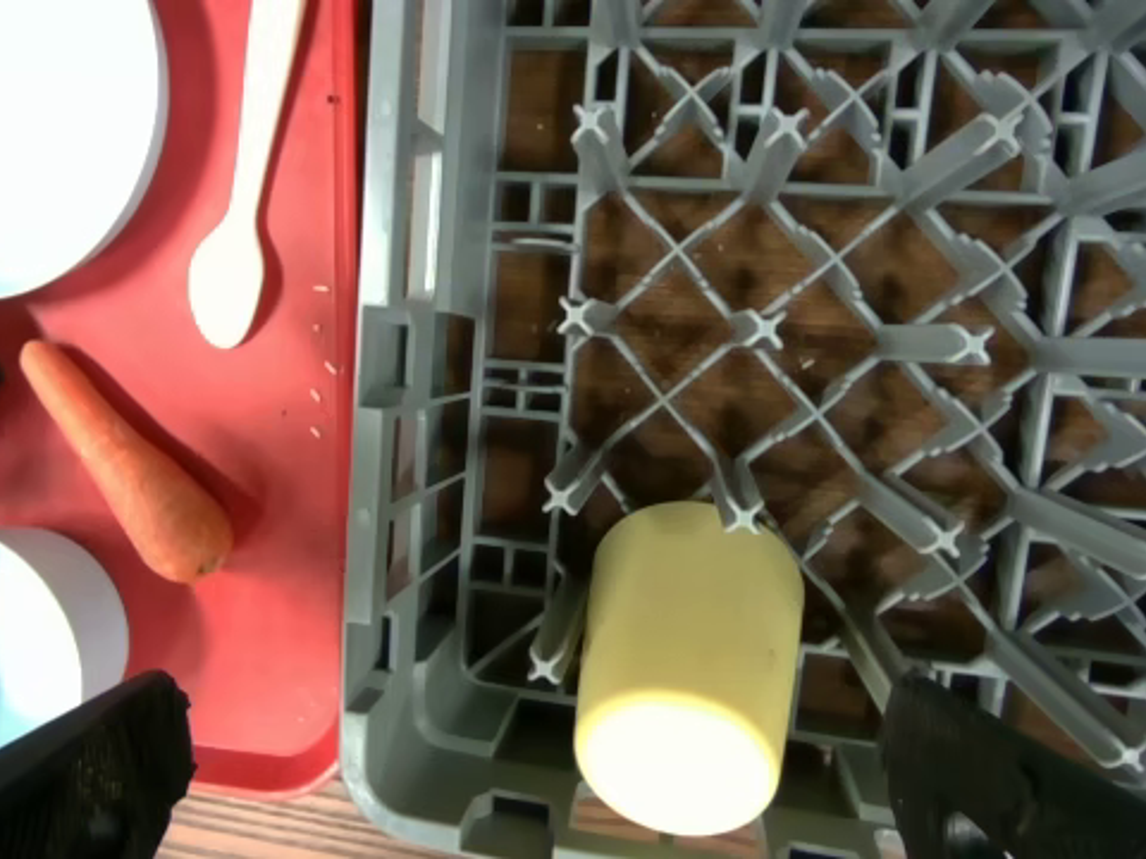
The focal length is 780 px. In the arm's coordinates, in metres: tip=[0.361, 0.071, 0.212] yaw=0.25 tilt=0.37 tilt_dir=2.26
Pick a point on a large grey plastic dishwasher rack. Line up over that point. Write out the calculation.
Large grey plastic dishwasher rack: at (478, 728)
Where the gripper would land: (622, 463)
Error right in the image ≈ -0.049 m
Error up in the image ≈ -0.096 m
Image right, in the arm's axes = (cos(yaw), sin(yaw)) = (cos(0.25), sin(0.25)) = (0.969, 0.247)
Image up, in the arm's axes = (-sin(yaw), cos(yaw)) = (-0.247, 0.969)
Move = error right × image right + error up × image up = -0.049 × (0.969, 0.247) + (-0.096) × (-0.247, 0.969) = (-0.024, -0.105) m
Goal = tip + move = (0.361, 0.071) + (-0.024, -0.105) = (0.337, -0.034) m
Distance to move = √((-0.024)² + (-0.105)²) = 0.108 m
Lined up before moving (within 0.02 m)? 0.108 ≥ 0.02, so no
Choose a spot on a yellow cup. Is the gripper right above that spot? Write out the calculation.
Yellow cup: at (695, 597)
Where the gripper would land: (622, 463)
Error right in the image ≈ 0.026 m
Error up in the image ≈ -0.026 m
Image right, in the arm's axes = (cos(yaw), sin(yaw)) = (cos(0.25), sin(0.25)) = (0.969, 0.247)
Image up, in the arm's axes = (-sin(yaw), cos(yaw)) = (-0.247, 0.969)
Move = error right × image right + error up × image up = 0.026 × (0.969, 0.247) + (-0.026) × (-0.247, 0.969) = (0.032, -0.019) m
Goal = tip + move = (0.361, 0.071) + (0.032, -0.019) = (0.393, 0.052) m
Distance to move = √(0.032² + (-0.019)²) = 0.037 m
Lined up (within 0.02 m)? 0.037 ≥ 0.02, so no
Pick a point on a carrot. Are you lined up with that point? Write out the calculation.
Carrot: at (170, 516)
Where the gripper would land: (622, 463)
Error right in the image ≈ -0.185 m
Error up in the image ≈ -0.025 m
Image right, in the arm's axes = (cos(yaw), sin(yaw)) = (cos(0.25), sin(0.25)) = (0.969, 0.247)
Image up, in the arm's axes = (-sin(yaw), cos(yaw)) = (-0.247, 0.969)
Move = error right × image right + error up × image up = -0.185 × (0.969, 0.247) + (-0.025) × (-0.247, 0.969) = (-0.173, -0.070) m
Goal = tip + move = (0.361, 0.071) + (-0.173, -0.070) = (0.188, 0.001) m
Distance to move = √((-0.173)² + (-0.070)²) = 0.187 m
Lined up (within 0.02 m)? 0.187 ≥ 0.02, so no
